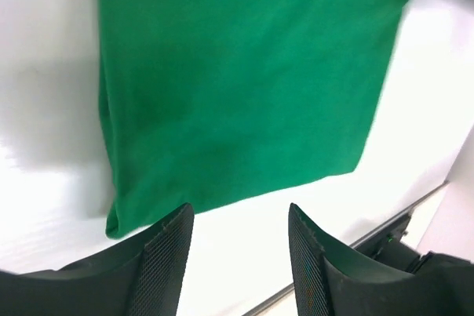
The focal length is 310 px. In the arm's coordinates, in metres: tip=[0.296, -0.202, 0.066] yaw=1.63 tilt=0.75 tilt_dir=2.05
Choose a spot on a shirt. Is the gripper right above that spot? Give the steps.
Shirt: pixel (235, 92)
Spot straight below the gripper: (188, 167)
Offset right in the picture ≈ 0.035 m
Offset up in the picture ≈ 0.036 m
Picture right, in the arm's axes = (cos(yaw), sin(yaw)) = (cos(1.63), sin(1.63)) = (-0.059, 0.998)
Picture up, in the arm's axes = (-sin(yaw), cos(yaw)) = (-0.998, -0.059)
Move = offset right × picture right + offset up × picture up = 0.035 × (-0.059, 0.998) + 0.036 × (-0.998, -0.059) = (-0.038, 0.033) m
Target = tip + move = (0.296, -0.202) + (-0.038, 0.033) = (0.258, -0.169) m
Distance to move = √((-0.038)² + 0.033²) = 0.050 m
Lined up (within 0.02 m)? 0.050 ≥ 0.02, so no
